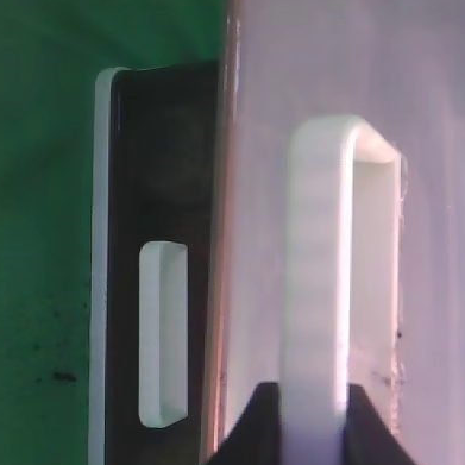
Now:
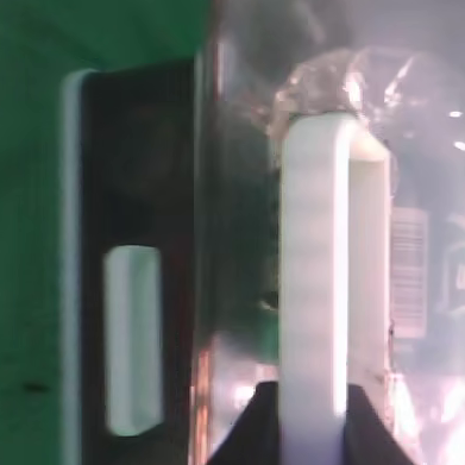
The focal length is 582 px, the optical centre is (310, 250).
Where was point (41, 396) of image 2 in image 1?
[71, 385]
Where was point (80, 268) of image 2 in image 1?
[110, 261]
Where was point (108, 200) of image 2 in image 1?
[141, 196]
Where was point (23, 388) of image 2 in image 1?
[51, 377]
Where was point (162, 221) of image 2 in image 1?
[193, 219]
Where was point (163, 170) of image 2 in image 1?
[196, 169]
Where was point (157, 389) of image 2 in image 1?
[183, 383]
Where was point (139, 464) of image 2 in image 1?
[162, 456]
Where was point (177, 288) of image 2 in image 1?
[206, 284]
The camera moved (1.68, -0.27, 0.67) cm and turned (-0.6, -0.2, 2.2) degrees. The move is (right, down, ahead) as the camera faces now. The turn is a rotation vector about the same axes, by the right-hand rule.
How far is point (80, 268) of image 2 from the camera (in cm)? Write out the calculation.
Match in image 1: (110, 261)
Lens distortion: small
With the camera's turn undone = (110, 261) rotated by (0.6, 0.2, -2.2) degrees = (113, 263)
Disparity in x = 113 - 80 = 33 px
Pixels from centre = 113 - 310 = -197 px
Depth = (focal length · move right - pixels from centre · move ahead) / disparity = (582 · 1.68 - (-197) · 0.67) / 33 = (977.76 - (-131.99)) / 33 = 1109.75 / 33 = 33.6 cm
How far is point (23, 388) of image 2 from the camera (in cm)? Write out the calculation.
Match in image 1: (51, 377)
Lens distortion: small
With the camera's turn undone = (51, 377) rotated by (0.6, 0.2, -2.2) degrees = (59, 380)
Disparity in x = 59 - 23 = 36 px
Pixels from centre = 59 - 310 = -251 px
Depth = (focal length · move right - pixels from centre · move ahead) / disparity = (582 · 1.68 - (-251) · 0.67) / 36 = (977.76 - (-168.17)) / 36 = 1145.93 / 36 = 31.8 cm
